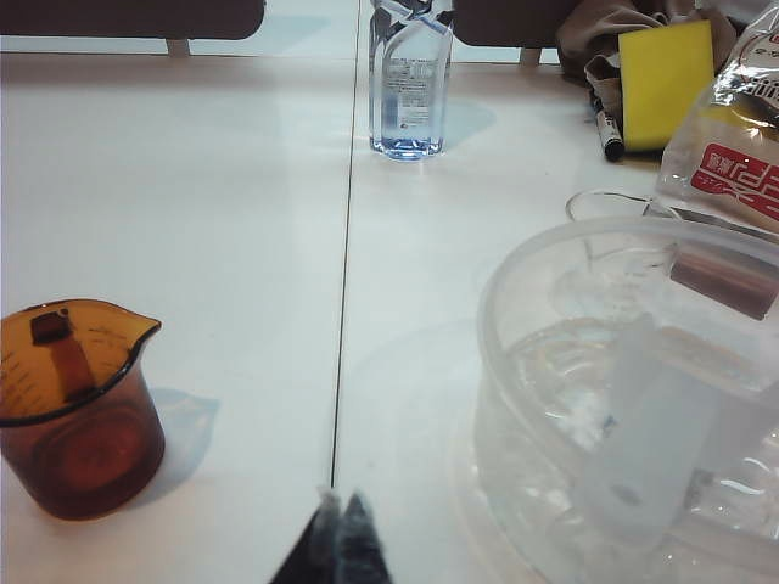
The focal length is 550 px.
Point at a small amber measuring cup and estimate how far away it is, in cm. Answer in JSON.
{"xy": [77, 408], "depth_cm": 16.8}
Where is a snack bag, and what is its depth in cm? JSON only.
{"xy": [737, 146], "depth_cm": 33.3}
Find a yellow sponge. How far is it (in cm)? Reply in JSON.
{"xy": [666, 82], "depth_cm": 44.6}
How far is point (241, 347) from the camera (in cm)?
27.7
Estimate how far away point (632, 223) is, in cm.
25.2
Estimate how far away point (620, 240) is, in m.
0.255
